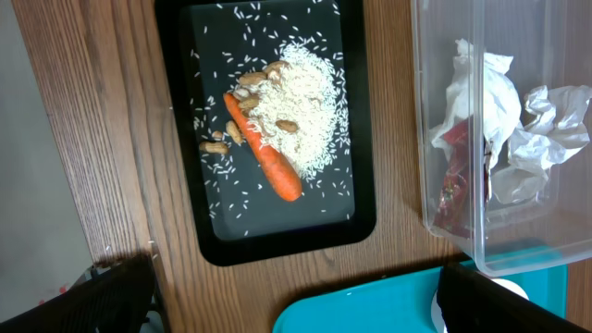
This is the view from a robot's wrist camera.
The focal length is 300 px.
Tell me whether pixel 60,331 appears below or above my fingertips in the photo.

below

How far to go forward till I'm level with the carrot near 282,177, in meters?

0.204

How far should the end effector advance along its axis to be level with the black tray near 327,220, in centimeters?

21.9

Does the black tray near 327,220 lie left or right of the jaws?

right

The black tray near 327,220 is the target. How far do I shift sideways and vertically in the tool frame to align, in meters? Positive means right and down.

0.036, 0.139

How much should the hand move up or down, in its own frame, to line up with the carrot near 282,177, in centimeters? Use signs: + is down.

7.4

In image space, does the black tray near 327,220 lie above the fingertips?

yes

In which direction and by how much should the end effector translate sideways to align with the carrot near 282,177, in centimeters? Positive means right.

-1.5

